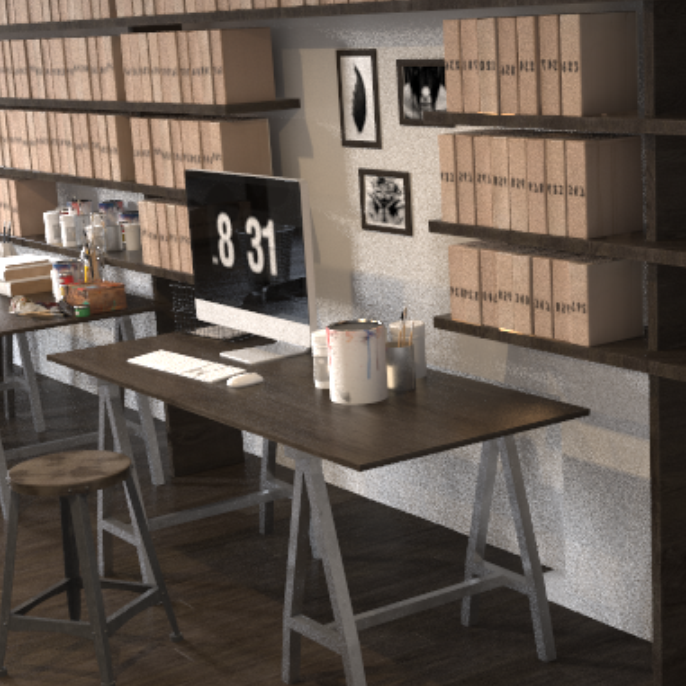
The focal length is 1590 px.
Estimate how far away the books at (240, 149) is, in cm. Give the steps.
Endpoints: (201, 145), (270, 145)
True size ≈ 21.4 cm
Size in pixels = 270 − 201 = 69 px
Distance = focal length × true size ÷ size in pixels = 1590 × 21.4 ÷ 69 = 493.1 cm
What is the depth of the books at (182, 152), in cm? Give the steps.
Endpoints: (153, 153), (220, 153)
True size ≈ 22.0 cm
Size in pixels = 220 − 153 = 67 px
Distance = focal length × true size ÷ size in pixels = 1590 × 22.0 ÷ 67 = 522.1 cm
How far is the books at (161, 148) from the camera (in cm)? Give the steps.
Endpoints: (158, 118), (158, 186)
True size ≈ 23.0 cm
Size in pixels = 186 − 118 = 68 px
Distance = focal length × true size ÷ size in pixels = 1590 × 23.0 ÷ 68 = 537.8 cm
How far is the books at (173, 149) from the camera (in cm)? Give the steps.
Endpoints: (176, 119), (176, 188)
True size ≈ 22.9 cm
Size in pixels = 188 − 119 = 69 px
Distance = focal length × true size ÷ size in pixels = 1590 × 22.9 ÷ 69 = 527.7 cm
